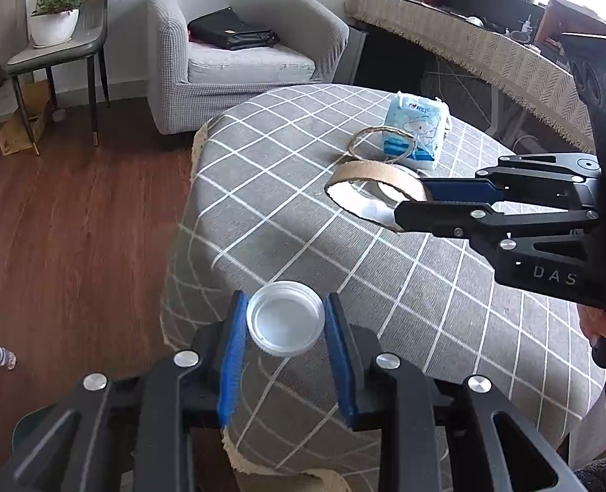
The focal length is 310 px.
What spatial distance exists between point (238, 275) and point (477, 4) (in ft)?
5.73

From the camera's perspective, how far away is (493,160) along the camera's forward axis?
36.7 cm

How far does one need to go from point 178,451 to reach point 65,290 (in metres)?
0.83

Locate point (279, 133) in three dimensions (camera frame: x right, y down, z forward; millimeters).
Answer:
(-21, -104, 276)

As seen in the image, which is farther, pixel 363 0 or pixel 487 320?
pixel 363 0

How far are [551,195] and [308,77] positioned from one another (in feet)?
3.58

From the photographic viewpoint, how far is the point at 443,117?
0.28m

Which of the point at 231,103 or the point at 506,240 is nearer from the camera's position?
the point at 506,240

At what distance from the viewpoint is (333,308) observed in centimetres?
11.1

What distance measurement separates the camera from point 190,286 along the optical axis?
212 mm

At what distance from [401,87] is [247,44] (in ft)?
3.20

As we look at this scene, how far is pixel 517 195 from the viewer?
0.16 metres

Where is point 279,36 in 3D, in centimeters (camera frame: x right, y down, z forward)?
(-9.0, -89.0, 111.1)

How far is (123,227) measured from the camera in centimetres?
80.0

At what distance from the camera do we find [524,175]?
5.82 inches

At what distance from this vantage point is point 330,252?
0.637 feet

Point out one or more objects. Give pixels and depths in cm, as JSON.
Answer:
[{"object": "white round plastic lid", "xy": [285, 325], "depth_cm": 12.6}]

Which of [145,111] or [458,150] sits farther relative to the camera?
[145,111]
